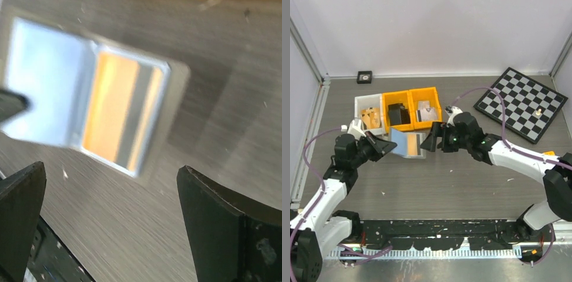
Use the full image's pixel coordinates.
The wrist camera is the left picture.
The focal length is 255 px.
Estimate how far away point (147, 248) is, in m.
0.299
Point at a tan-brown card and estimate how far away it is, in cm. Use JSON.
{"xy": [109, 108], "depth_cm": 20.7}
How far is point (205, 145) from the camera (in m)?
0.255
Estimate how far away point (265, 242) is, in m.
0.063
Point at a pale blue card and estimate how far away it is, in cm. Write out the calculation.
Position in the image: (42, 94)
Opposite edges: (29, 141), (52, 29)
Size in pixels = √((52 - 29)² + (141 - 29)²) = 114 px
Actual size ≈ 9.6 cm
Distance = focal length × actual size / size in pixels = 255 × 9.6 / 114 = 21.5 cm
